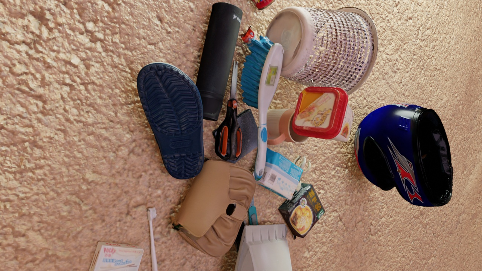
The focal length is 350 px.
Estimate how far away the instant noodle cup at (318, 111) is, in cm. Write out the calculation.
Edge pixels: (293, 114), (353, 114)
Physical span parallel to the image plane ≈ 13.6 cm
Span in pixels = 353 - 293 = 60 px
Depth = focal length × physical span / span in pixels = 350 × 13.6 / 60 = 79.3 cm
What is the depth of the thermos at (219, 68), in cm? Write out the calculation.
Edge pixels: (230, 3), (204, 119)
Physical span parallel to the image plane ≈ 25.7 cm
Span in pixels = √((230 - 204)² + (119 - 3)²) = 119 px
Depth = focal length × physical span / span in pixels = 350 × 25.7 / 119 = 75.6 cm
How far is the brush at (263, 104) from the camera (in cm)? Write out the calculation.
Edge pixels: (277, 43), (255, 178)
Physical span parallel to the image plane ≈ 31.2 cm
Span in pixels = √((277 - 255)² + (178 - 43)²) = 137 px
Depth = focal length × physical span / span in pixels = 350 × 31.2 / 137 = 79.7 cm
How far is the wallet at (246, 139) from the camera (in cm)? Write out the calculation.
Edge pixels: (215, 145), (254, 118)
Physical span parallel to the image plane ≈ 11.3 cm
Span in pixels = √((254 - 215)² + (145 - 118)²) = 47 px
Depth = focal length × physical span / span in pixels = 350 × 11.3 / 47 = 84.1 cm
